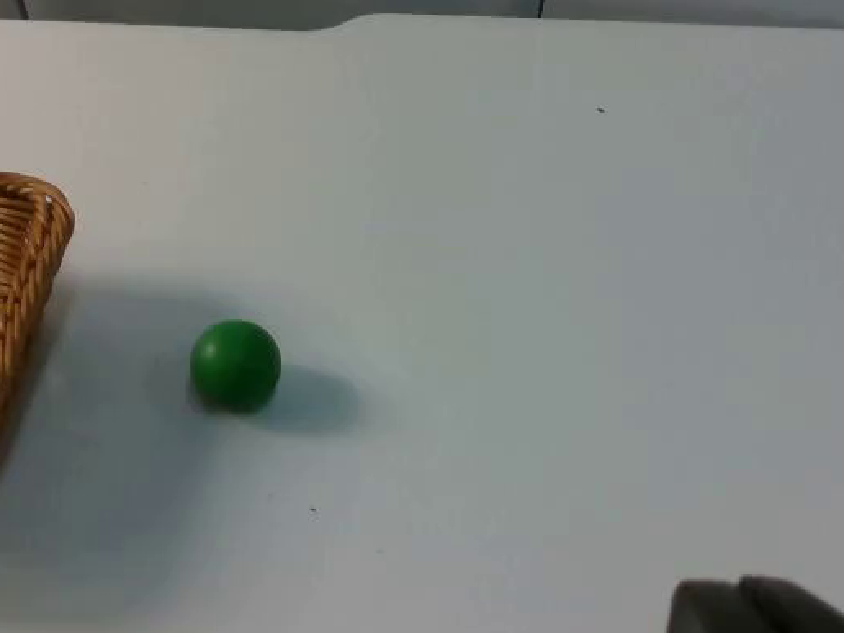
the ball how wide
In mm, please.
Probably around 44 millimetres.
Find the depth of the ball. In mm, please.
466 millimetres, roughly.
